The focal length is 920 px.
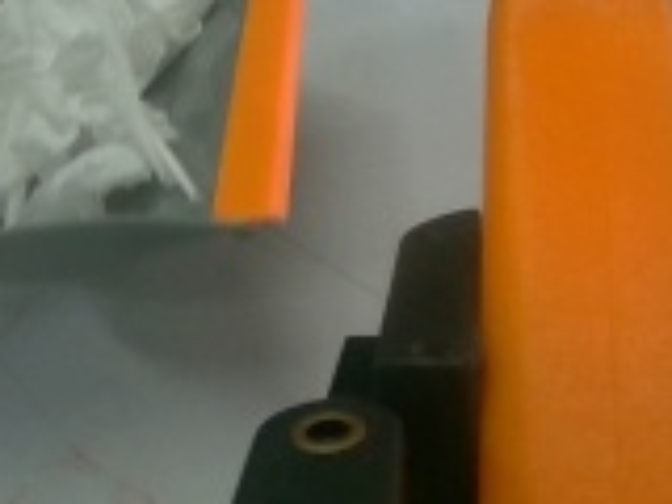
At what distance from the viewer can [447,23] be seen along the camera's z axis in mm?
388

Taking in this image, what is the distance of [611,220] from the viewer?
0.280 ft

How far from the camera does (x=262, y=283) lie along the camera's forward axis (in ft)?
1.010

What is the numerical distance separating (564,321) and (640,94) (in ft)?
0.092

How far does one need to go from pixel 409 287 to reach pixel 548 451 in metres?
0.023

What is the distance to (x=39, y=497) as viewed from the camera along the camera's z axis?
0.899ft

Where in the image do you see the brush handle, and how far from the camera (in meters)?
(611, 363), 0.078 meters

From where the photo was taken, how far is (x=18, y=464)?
28.6 cm

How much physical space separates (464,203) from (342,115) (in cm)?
8.3

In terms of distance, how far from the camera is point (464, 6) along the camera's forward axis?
39.5cm

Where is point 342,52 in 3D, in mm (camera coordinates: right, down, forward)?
(4, -86, 398)

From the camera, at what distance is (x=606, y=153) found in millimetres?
89

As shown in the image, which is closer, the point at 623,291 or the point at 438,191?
the point at 623,291

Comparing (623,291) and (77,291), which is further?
(77,291)

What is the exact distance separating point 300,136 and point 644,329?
0.956 ft

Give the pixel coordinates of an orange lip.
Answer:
[262,65]

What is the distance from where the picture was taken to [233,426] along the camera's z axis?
0.267 m

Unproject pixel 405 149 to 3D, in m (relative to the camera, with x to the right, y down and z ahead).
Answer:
(0.026, -0.038, 0.334)
